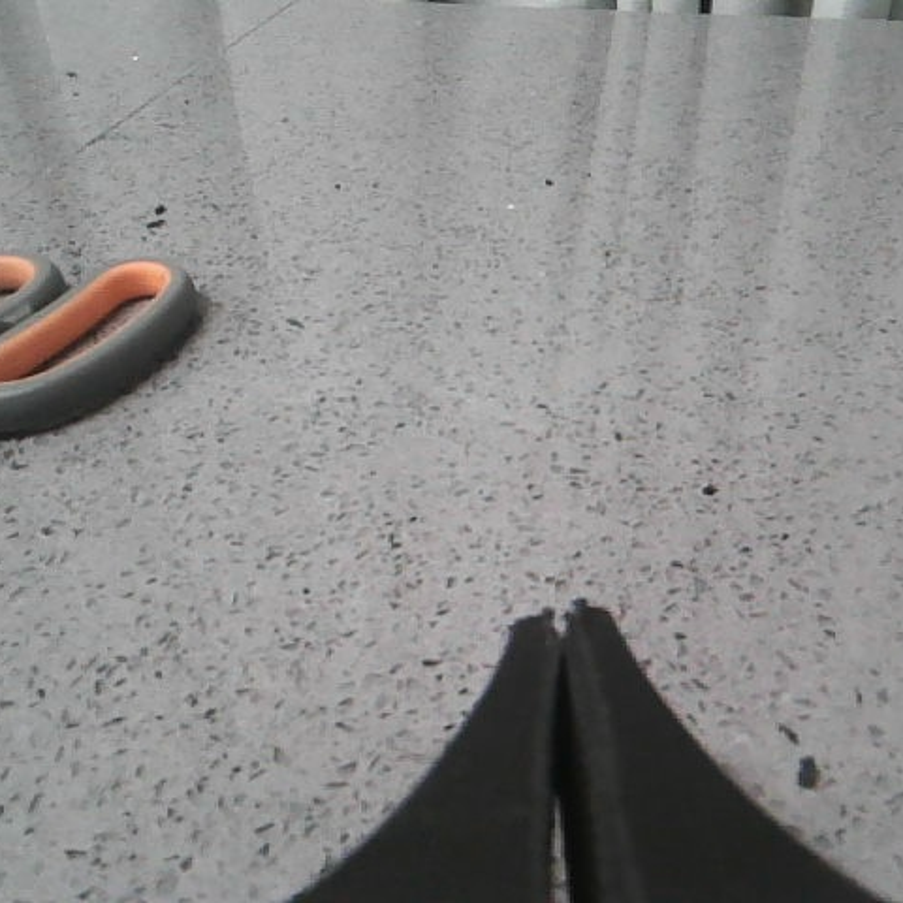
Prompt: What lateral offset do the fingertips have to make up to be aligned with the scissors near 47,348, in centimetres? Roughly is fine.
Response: Just about 13 centimetres to the left.

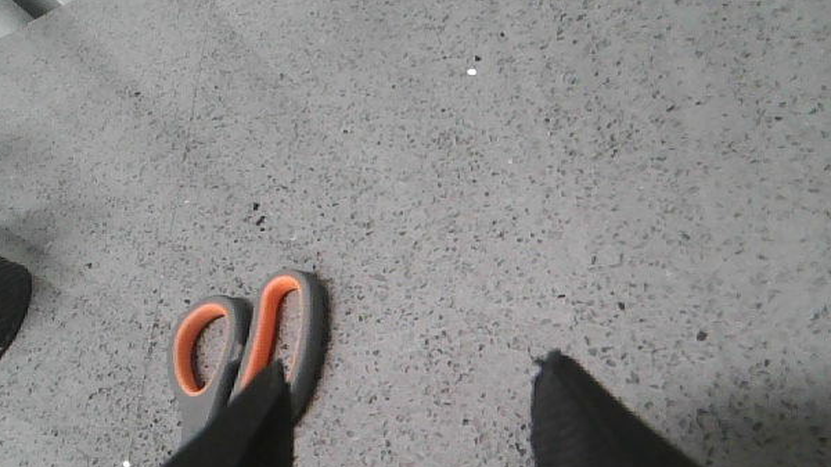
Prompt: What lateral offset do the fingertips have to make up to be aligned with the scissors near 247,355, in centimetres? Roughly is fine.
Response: Just about 7 centimetres to the left.

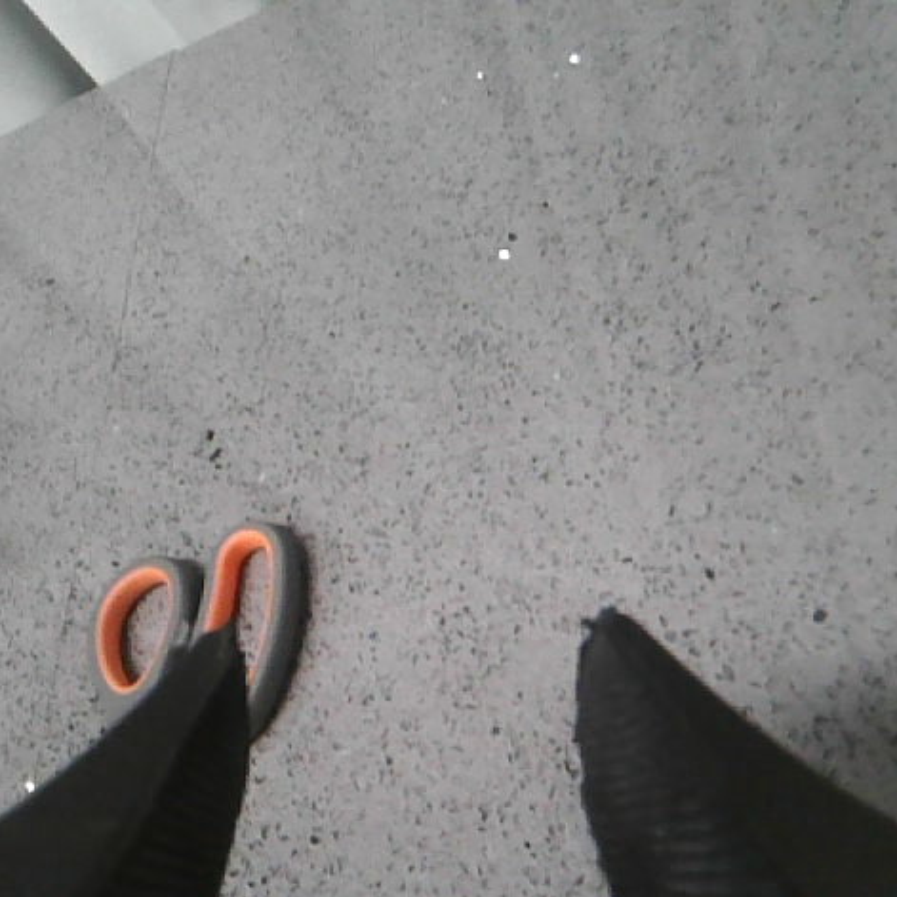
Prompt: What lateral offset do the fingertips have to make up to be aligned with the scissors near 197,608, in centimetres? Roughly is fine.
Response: Just about 7 centimetres to the left.

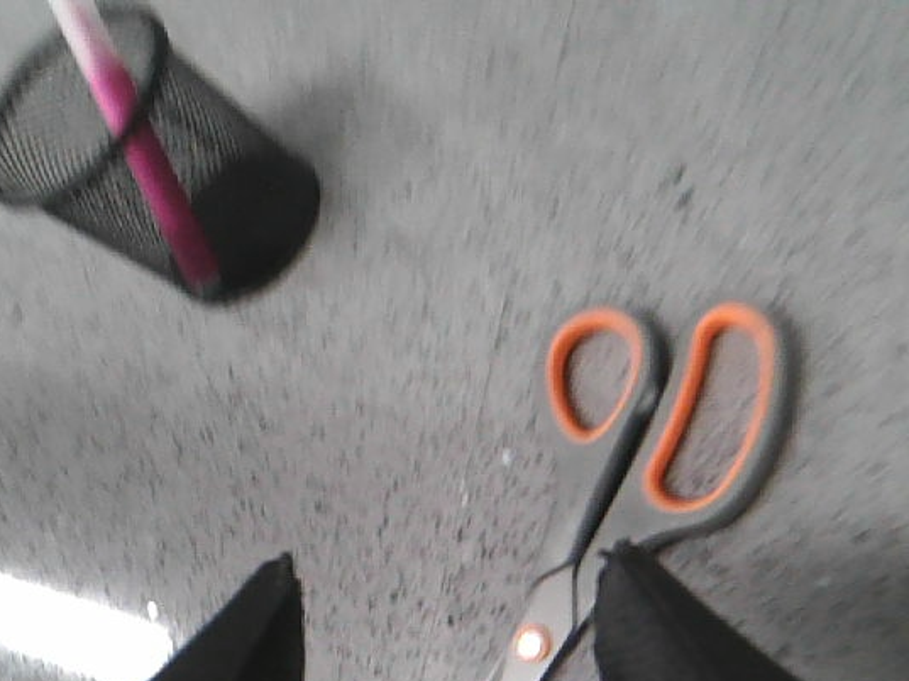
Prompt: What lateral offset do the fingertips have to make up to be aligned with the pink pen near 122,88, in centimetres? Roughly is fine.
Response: Just about 11 centimetres to the left.

